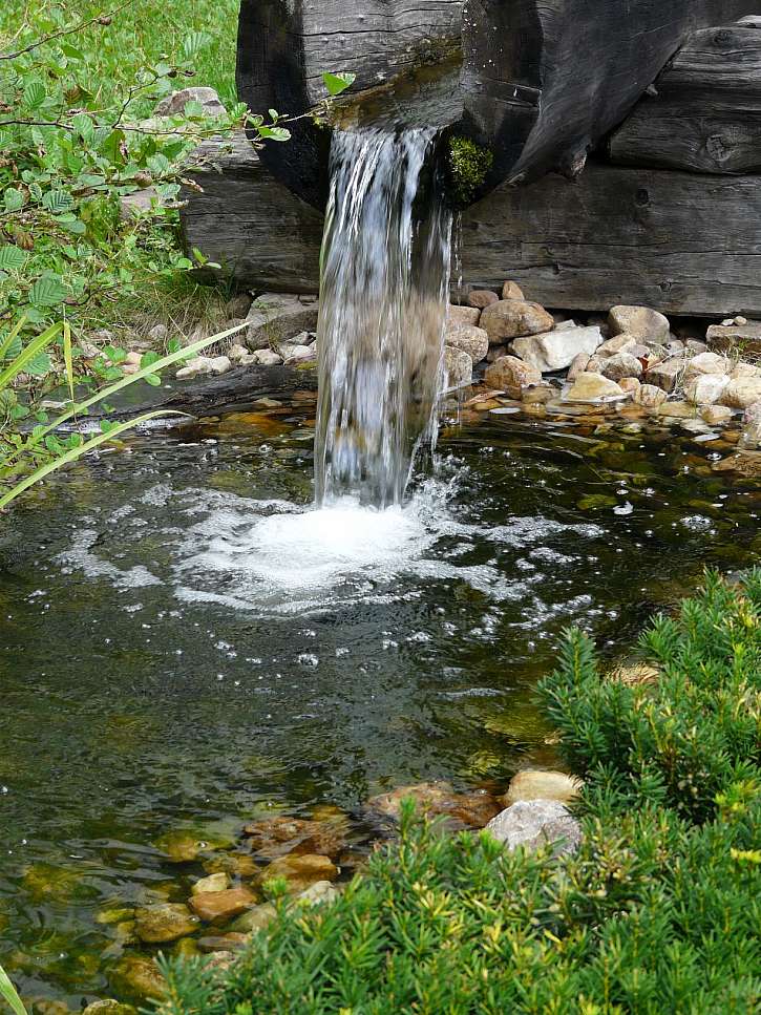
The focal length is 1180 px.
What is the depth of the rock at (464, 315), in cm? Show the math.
Opposite edges: (448, 315), (480, 315)
Physical size ≈ 17.0 cm
Size in the image = 480 - 448 = 32 px
Depth = focal length × physical size / size in the image = 1180 × 17.0 / 32 = 626.9 cm
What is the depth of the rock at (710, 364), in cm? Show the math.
Opposite edges: (686, 366), (731, 364)
Physical size ≈ 21.7 cm
Size in the image = √((731 - 686)² + (366 - 364)²) = 45 px
Depth = focal length × physical size / size in the image = 1180 × 21.7 / 45 = 569.0 cm
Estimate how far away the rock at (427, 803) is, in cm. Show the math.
Opposite edges: (371, 798), (498, 812)
Physical size ≈ 28.8 cm
Size in the image = √((498 - 371)² + (812 - 798)²) = 128 px
Depth = focal length × physical size / size in the image = 1180 × 28.8 / 128 = 265.5 cm
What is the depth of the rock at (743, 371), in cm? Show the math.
Opposite edges: (729, 371), (760, 369)
Physical size ≈ 14.9 cm
Size in the image = √((760 - 729)² + (371 - 369)²) = 31 px
Depth = focal length × physical size / size in the image = 1180 × 14.9 / 31 = 567.2 cm
